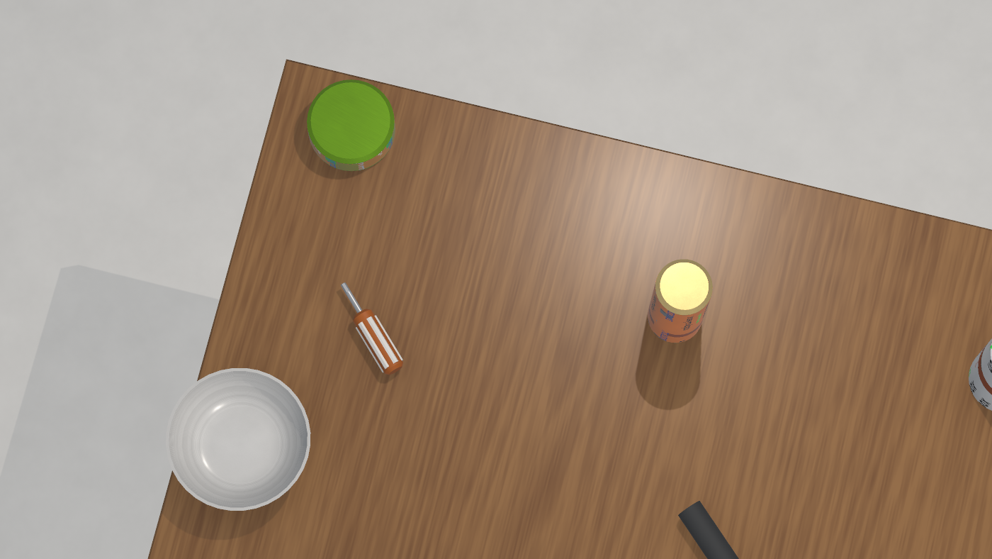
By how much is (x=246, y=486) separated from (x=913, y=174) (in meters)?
1.101

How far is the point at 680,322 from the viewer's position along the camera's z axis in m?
2.702

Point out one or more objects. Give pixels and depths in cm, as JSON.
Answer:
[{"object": "screwdriver", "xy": [375, 337], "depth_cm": 277.5}]

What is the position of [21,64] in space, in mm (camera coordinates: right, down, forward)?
(-578, -262, 3529)

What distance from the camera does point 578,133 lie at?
2.844 meters

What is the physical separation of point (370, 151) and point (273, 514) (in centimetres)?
36.1

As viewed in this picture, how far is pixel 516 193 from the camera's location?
9.286 ft

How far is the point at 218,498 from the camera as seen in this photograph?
2740 mm

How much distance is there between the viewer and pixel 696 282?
2.674 metres

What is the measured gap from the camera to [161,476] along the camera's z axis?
3416 millimetres

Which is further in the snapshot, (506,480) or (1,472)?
(1,472)

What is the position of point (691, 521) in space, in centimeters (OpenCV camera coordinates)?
(18.5, 22.8, 273.5)

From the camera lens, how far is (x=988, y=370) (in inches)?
105.86

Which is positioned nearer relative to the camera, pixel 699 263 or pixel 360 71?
pixel 699 263

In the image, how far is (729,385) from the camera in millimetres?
2789

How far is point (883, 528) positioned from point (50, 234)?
3.917 ft

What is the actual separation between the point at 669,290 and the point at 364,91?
375 mm

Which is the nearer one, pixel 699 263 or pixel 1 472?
pixel 699 263
